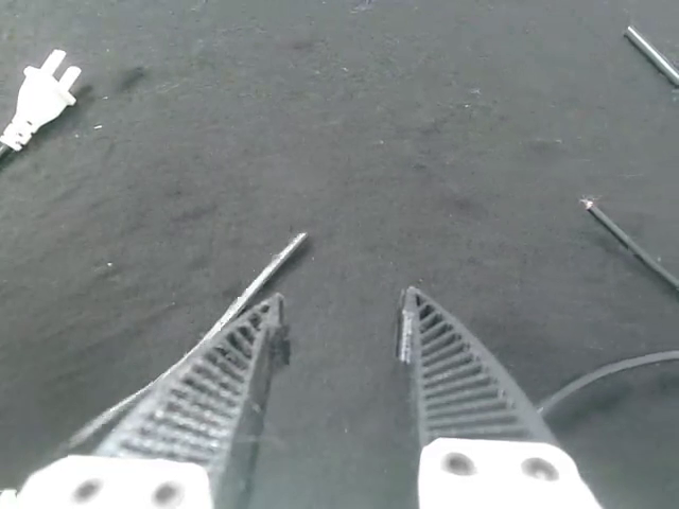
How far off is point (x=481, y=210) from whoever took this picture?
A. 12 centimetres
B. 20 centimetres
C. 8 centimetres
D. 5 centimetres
B
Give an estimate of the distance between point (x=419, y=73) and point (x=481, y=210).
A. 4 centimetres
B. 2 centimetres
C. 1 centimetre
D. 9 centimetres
D
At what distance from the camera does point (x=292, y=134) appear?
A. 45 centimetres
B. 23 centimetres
B
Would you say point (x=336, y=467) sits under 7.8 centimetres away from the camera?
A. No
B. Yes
A
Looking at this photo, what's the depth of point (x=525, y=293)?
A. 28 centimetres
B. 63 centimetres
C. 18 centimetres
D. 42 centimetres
C
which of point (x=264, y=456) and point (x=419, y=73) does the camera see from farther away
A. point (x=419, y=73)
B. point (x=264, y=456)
A
